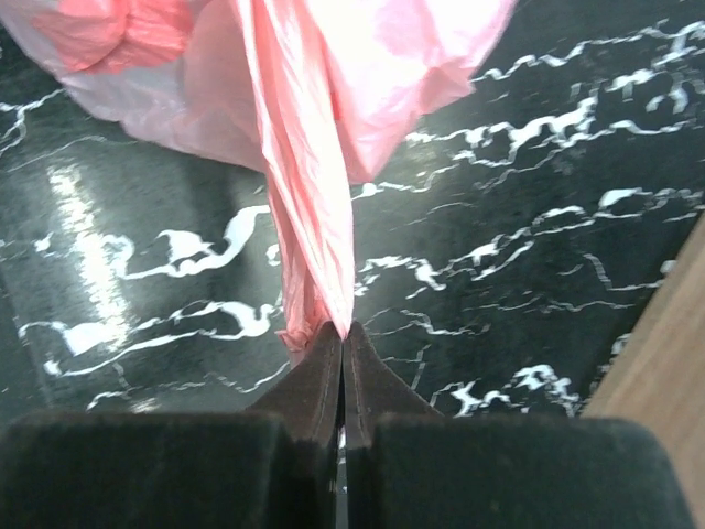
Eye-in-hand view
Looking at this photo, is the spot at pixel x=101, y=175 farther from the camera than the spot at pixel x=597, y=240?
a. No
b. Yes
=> a
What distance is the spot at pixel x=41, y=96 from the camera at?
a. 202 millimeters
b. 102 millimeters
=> a
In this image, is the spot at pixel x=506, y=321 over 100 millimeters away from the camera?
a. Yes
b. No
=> a
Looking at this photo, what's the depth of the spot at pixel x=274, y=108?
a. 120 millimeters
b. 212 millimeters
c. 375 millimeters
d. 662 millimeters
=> a
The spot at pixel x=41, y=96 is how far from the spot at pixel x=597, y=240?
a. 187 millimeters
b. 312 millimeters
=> b
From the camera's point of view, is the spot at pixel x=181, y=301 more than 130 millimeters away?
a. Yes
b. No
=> a
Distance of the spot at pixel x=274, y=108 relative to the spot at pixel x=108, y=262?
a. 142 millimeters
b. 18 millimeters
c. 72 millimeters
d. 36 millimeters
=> a
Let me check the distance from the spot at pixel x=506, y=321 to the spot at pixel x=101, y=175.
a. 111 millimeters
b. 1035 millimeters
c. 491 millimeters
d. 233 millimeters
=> d
